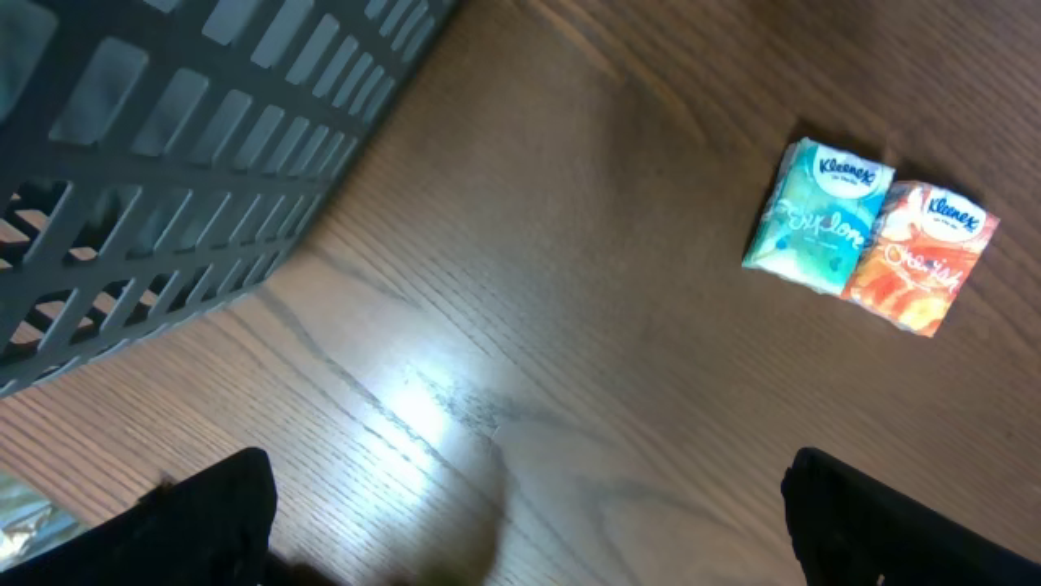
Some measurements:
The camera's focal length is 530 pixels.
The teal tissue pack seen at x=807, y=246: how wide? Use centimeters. 5.4 cm.
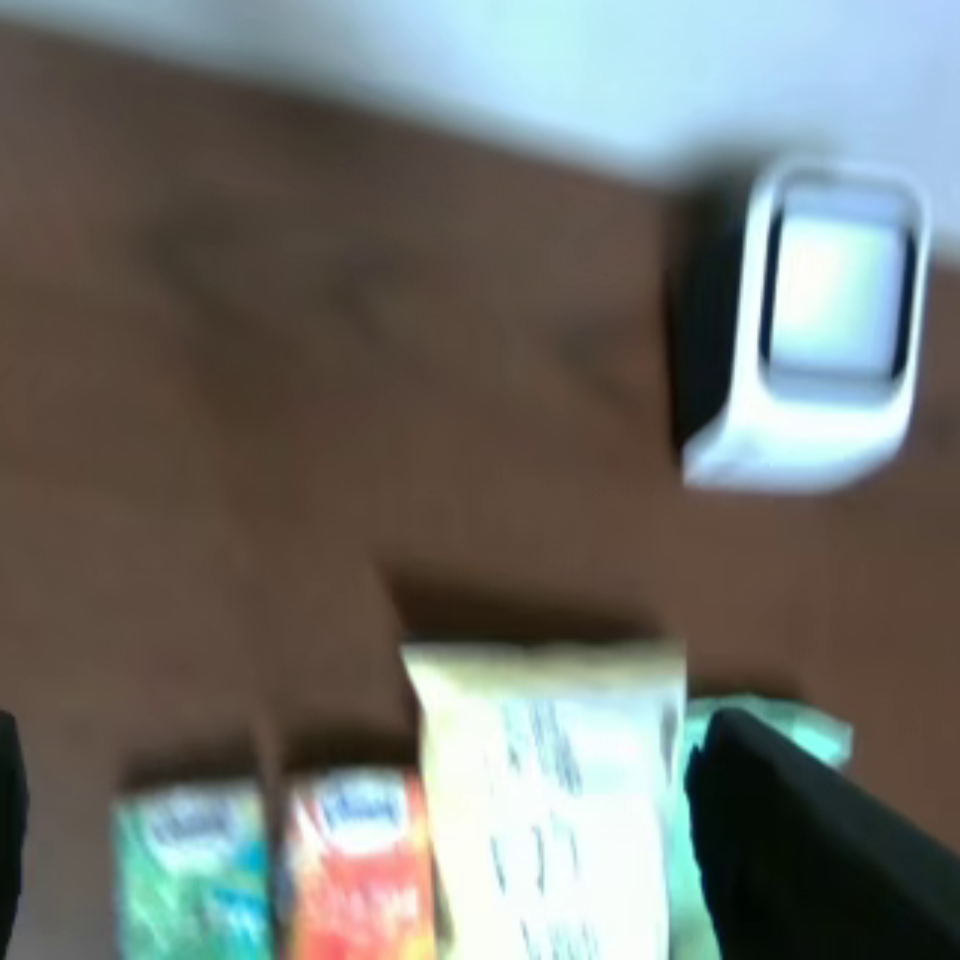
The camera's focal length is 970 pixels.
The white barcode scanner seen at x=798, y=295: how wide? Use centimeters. 10.7 cm.
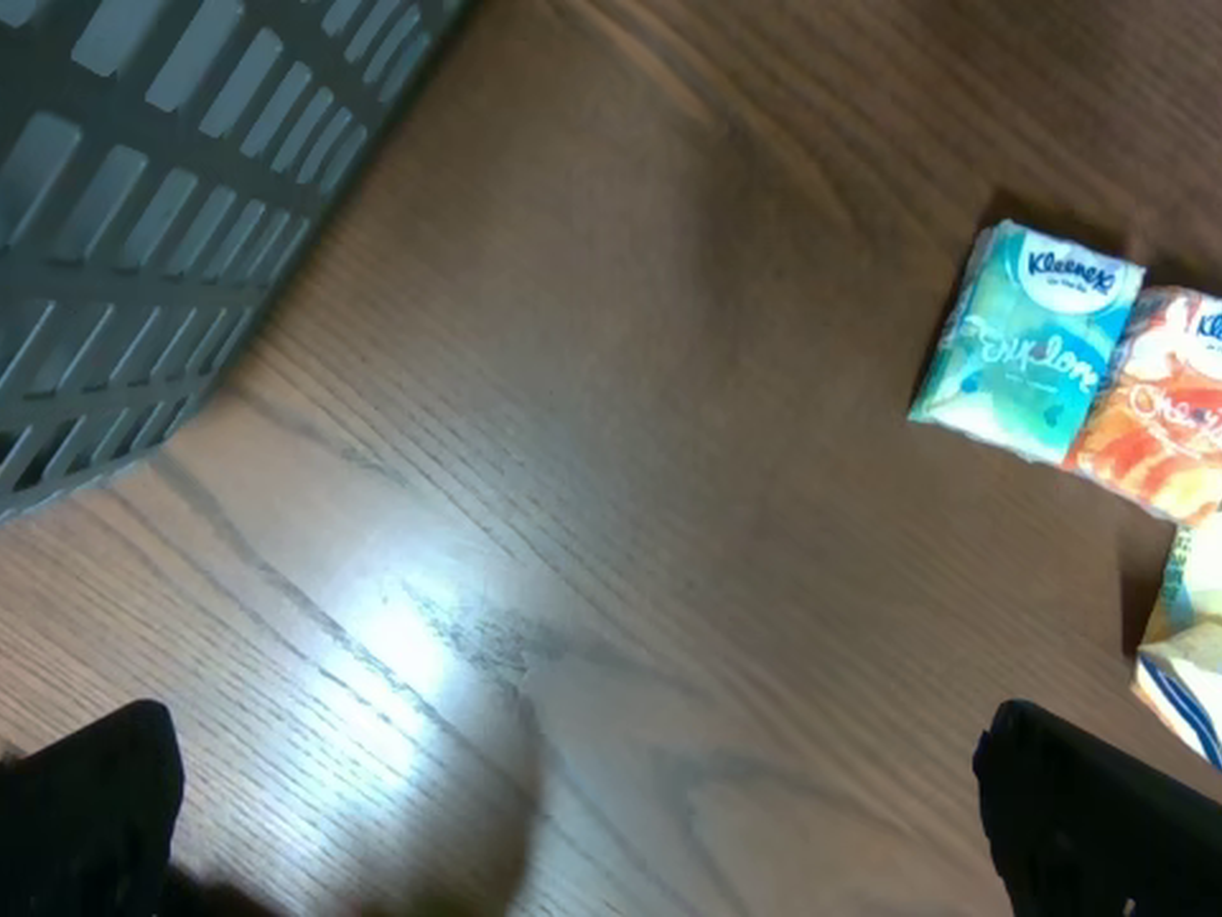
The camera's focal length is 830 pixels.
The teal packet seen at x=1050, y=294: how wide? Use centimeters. 5.4 cm.
